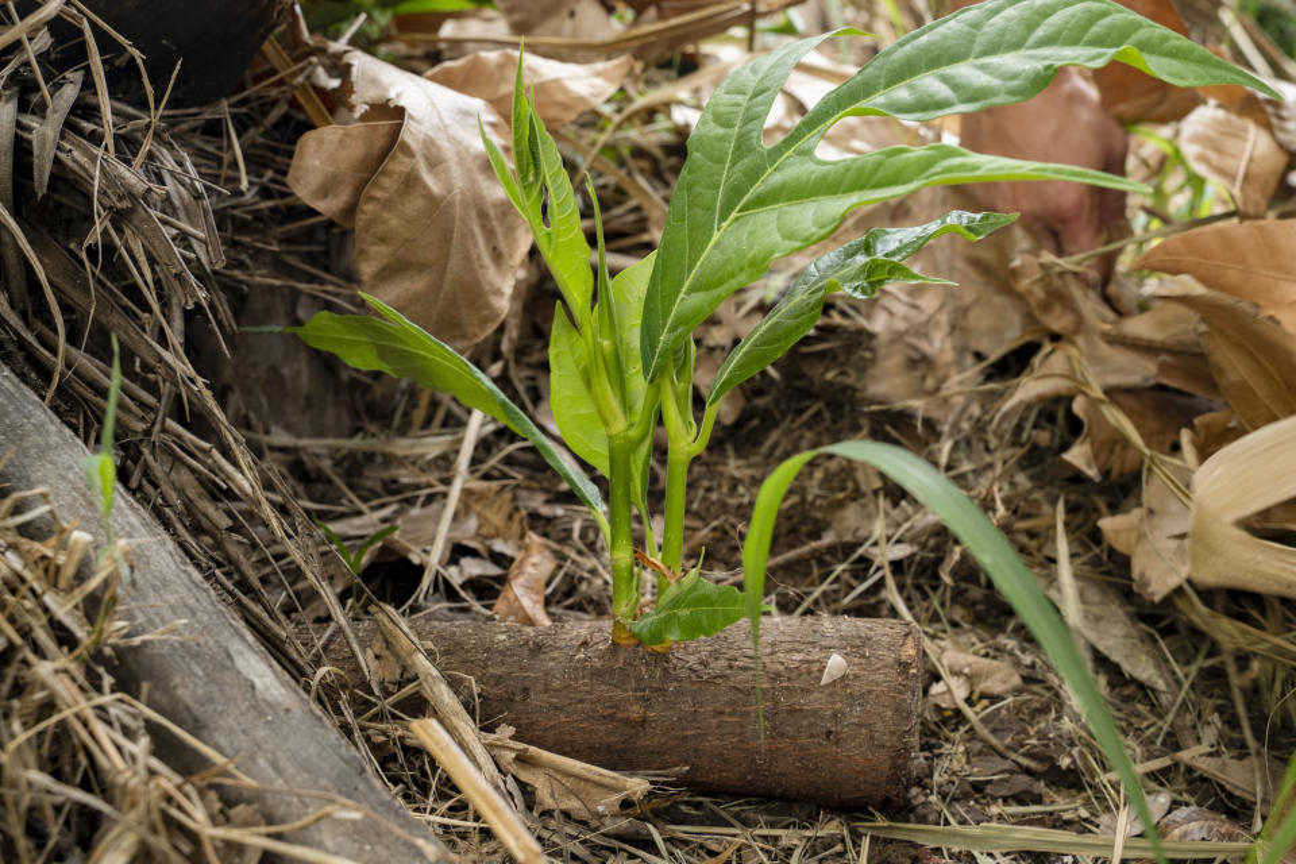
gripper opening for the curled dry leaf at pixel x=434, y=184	89mm
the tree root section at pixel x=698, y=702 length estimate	192mm
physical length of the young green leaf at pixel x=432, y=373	114mm
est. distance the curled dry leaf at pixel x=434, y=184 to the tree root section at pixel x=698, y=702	207mm
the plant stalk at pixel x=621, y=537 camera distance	388mm
